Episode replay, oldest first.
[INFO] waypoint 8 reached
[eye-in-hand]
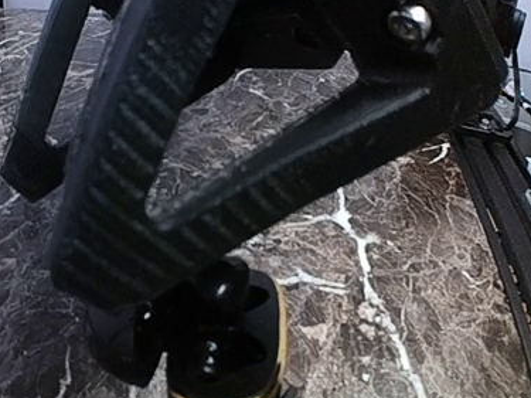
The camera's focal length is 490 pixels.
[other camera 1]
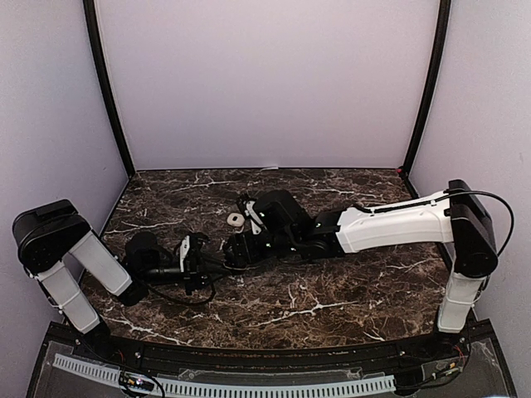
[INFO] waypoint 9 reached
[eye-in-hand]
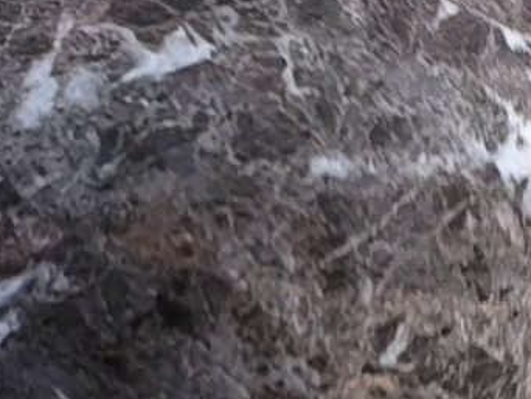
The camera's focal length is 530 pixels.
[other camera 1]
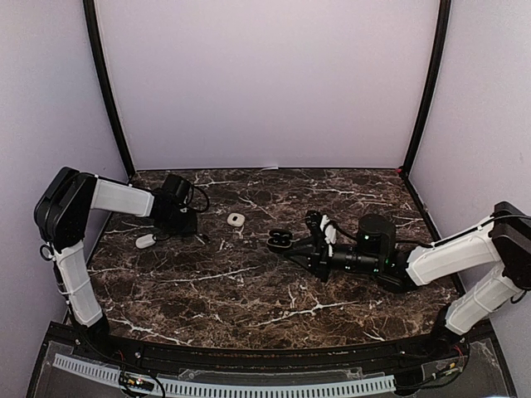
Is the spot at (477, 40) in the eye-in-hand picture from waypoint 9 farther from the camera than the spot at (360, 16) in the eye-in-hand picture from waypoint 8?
Yes.
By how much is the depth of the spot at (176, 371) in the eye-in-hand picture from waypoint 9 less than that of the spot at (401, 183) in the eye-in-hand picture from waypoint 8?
11.2 inches.
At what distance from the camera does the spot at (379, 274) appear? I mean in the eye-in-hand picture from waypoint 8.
11.4 inches.
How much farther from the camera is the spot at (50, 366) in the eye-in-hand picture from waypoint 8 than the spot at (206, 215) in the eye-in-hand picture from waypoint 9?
3.9 inches.
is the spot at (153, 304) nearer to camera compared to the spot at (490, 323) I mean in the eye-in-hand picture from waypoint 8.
Yes.
